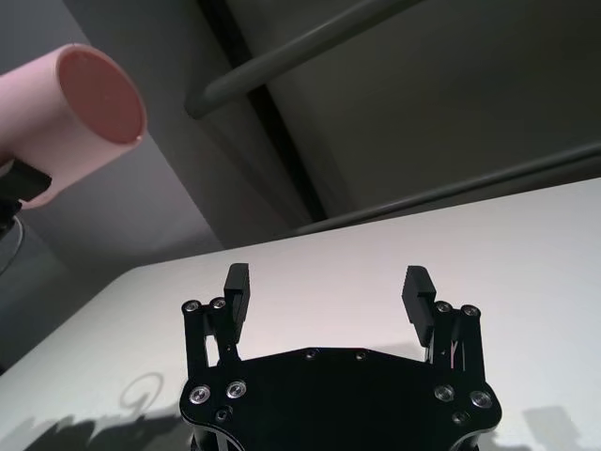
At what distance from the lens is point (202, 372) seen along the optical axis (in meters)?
0.113

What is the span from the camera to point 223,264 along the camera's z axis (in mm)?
586

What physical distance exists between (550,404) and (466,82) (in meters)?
0.718

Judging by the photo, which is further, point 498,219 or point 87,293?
point 87,293

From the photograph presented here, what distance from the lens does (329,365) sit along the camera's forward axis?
0.115 metres

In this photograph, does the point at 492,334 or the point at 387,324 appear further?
the point at 387,324

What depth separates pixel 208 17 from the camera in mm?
903

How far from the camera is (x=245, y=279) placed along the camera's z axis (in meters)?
0.170

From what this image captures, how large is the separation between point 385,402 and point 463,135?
2.743 feet

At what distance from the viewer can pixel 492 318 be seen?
0.886ft

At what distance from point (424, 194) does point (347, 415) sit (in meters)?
0.689

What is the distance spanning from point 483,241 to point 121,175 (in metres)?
0.642

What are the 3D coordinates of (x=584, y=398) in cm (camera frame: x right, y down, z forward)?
(15.2, 9.1, 19.8)

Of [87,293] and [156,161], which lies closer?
[156,161]

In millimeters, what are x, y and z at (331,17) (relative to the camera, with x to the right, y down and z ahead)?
(46, -336, 582)

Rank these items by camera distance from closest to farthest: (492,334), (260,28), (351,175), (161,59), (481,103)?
(492,334)
(161,59)
(481,103)
(260,28)
(351,175)

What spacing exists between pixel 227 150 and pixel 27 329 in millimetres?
663

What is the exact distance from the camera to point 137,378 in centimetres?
42.0

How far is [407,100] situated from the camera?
0.816 metres

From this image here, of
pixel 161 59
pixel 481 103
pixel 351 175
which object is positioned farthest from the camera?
pixel 351 175

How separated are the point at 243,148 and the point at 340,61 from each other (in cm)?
29.3

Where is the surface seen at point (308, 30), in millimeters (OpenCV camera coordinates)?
(10, -329, 608)

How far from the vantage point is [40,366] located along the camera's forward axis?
0.573 metres
